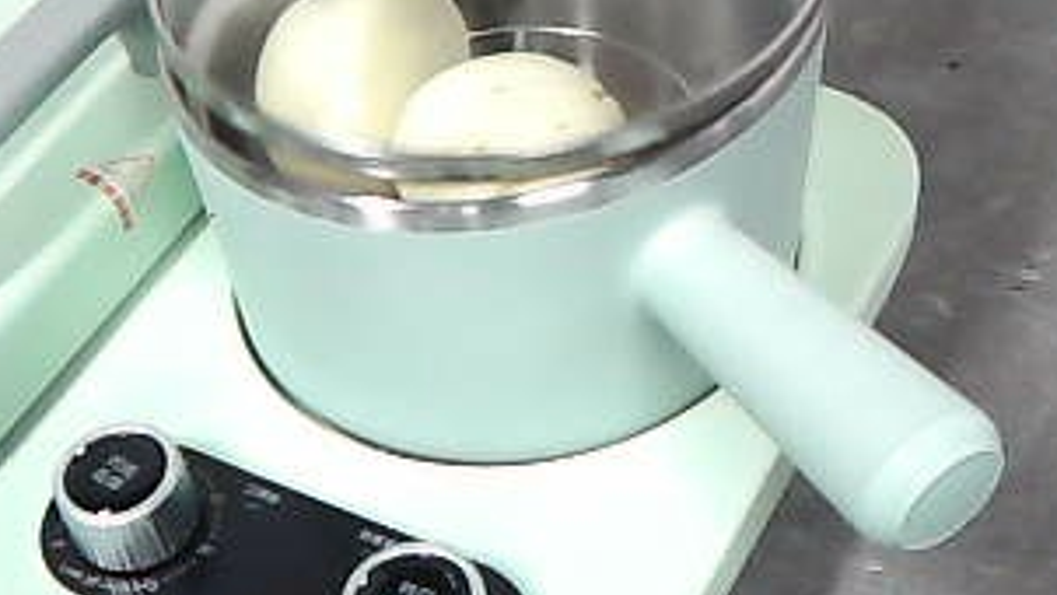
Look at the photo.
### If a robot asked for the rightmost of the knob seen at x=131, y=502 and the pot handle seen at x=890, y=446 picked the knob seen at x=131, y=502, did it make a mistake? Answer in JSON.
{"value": "yes"}

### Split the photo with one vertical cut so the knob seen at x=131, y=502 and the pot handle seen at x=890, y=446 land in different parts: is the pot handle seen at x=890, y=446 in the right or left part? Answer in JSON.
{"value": "right"}

